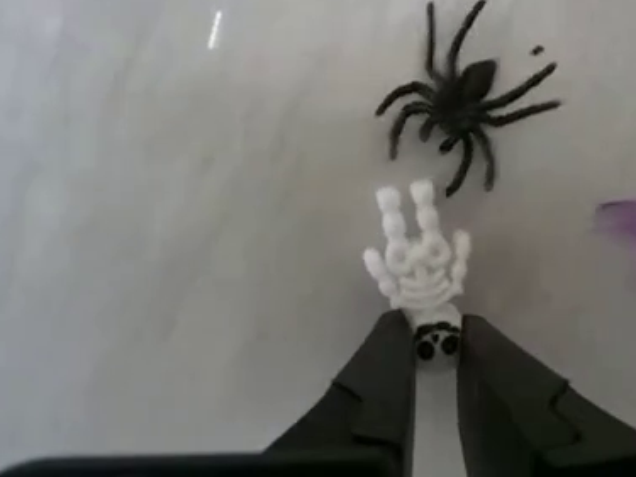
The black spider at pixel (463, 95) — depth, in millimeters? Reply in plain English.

The black spider at pixel (463, 95) is at a depth of 97 mm.

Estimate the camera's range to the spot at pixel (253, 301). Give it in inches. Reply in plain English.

Along the camera's viewing axis, the spot at pixel (253, 301) is 4.0 in out.

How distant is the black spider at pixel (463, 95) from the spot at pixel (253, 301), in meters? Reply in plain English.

The vector from the spot at pixel (253, 301) to the black spider at pixel (463, 95) has a length of 0.053 m.

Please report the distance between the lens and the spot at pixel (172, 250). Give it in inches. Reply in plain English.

Looking through the camera, the spot at pixel (172, 250) is about 4.0 in away.

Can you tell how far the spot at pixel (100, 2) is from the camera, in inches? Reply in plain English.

In camera coordinates, the spot at pixel (100, 2) has a depth of 3.9 in.

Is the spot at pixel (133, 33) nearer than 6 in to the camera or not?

yes

